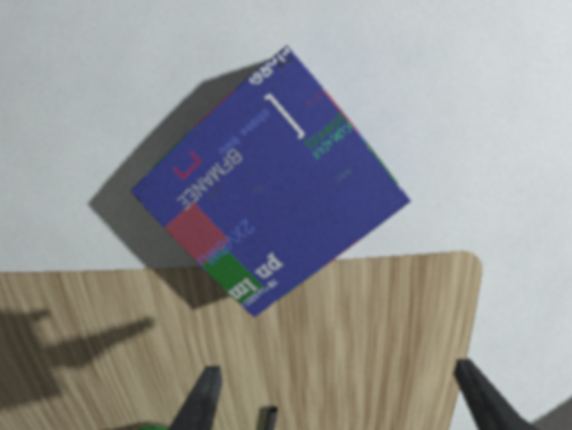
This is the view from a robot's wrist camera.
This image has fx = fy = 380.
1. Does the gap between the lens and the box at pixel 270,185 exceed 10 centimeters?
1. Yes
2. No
1. Yes
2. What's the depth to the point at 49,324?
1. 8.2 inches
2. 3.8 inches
1. 8.2 inches
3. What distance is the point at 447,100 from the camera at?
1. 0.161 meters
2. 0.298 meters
1. 0.161 meters
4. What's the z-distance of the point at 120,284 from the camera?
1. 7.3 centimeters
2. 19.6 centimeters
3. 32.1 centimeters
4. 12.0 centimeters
2. 19.6 centimeters
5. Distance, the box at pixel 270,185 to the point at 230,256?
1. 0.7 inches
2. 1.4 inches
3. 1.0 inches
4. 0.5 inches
2. 1.4 inches
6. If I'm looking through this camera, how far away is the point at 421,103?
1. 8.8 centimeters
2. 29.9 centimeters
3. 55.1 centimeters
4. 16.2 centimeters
4. 16.2 centimeters
